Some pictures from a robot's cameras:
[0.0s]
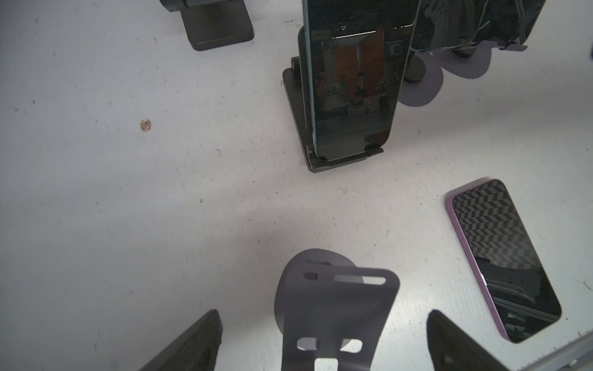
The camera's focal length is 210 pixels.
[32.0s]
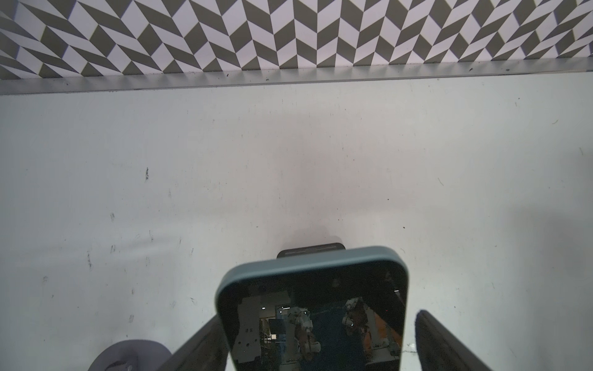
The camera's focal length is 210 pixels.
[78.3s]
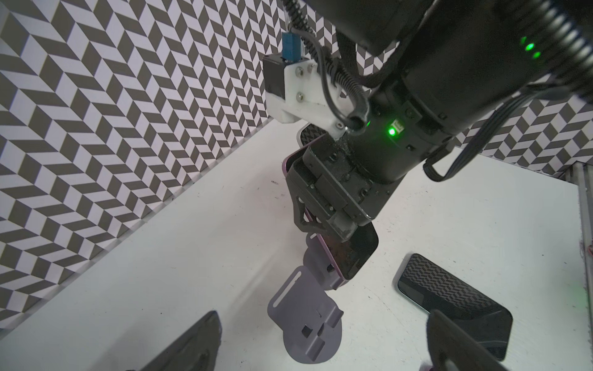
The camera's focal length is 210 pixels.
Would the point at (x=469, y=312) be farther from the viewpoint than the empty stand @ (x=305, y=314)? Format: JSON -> {"result": true}
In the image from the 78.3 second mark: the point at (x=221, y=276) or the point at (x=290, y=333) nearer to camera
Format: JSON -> {"result": "point at (x=290, y=333)"}
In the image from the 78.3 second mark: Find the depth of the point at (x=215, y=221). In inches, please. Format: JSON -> {"result_in": 16.1}
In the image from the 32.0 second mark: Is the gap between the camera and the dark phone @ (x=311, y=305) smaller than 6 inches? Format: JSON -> {"result": true}
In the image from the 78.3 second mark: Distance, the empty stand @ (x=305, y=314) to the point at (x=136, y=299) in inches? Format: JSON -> {"result_in": 11.7}
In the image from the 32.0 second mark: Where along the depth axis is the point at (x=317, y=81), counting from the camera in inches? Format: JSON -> {"result_in": 10.9}
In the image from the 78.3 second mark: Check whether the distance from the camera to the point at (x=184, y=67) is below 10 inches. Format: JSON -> {"result": false}
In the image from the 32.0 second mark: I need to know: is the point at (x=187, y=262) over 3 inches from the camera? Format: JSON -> {"result": true}
